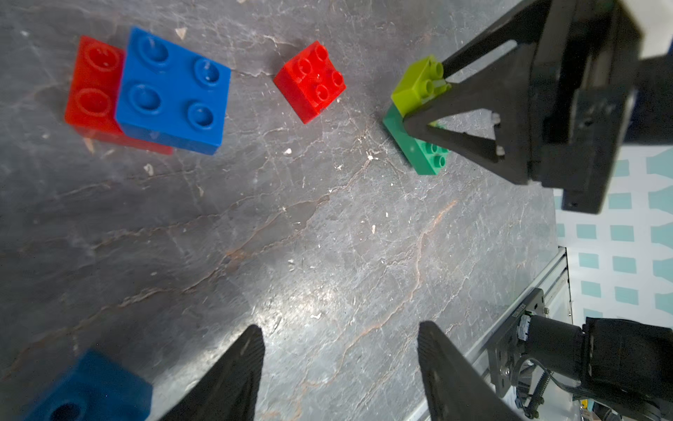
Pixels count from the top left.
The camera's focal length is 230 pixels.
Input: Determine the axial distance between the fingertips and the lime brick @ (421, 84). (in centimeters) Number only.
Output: 11
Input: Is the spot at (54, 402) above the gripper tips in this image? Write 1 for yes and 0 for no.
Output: 0
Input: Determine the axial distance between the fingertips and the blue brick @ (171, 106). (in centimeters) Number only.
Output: 3
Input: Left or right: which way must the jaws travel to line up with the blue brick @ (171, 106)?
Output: left
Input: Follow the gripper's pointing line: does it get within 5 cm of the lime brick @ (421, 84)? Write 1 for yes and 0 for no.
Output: 0
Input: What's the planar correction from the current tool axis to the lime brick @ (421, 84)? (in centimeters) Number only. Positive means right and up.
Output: (5, 8)
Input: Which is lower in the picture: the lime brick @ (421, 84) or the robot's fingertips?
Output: the robot's fingertips
